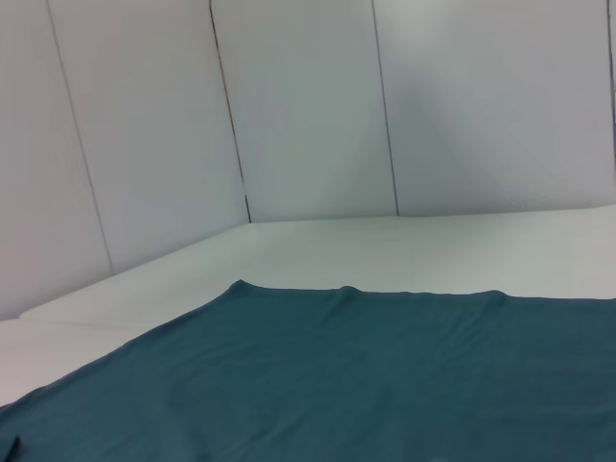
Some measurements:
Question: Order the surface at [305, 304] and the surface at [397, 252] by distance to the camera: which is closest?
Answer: The surface at [305, 304].

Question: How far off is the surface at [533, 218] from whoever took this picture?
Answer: 1.029 m.

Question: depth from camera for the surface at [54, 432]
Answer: 0.510 m.

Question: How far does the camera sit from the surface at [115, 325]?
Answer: 0.795 m.

